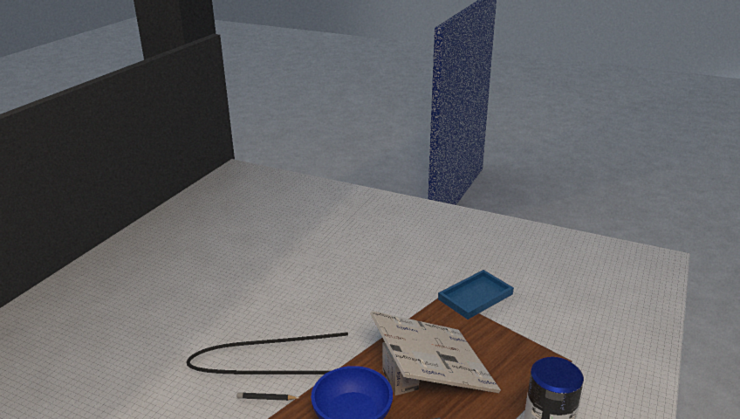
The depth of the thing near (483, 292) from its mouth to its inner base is 0.9 cm.
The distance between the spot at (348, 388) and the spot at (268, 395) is 11.9 cm.
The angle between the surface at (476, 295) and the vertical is 90°.
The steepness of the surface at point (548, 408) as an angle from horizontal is 90°.
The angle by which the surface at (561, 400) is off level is 90°.
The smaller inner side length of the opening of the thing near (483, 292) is 6.3 cm.
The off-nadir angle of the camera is 61°.
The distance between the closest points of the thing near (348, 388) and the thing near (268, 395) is 3.0 cm.
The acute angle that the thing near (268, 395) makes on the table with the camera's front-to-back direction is 86°.
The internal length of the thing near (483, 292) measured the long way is 10.5 cm.
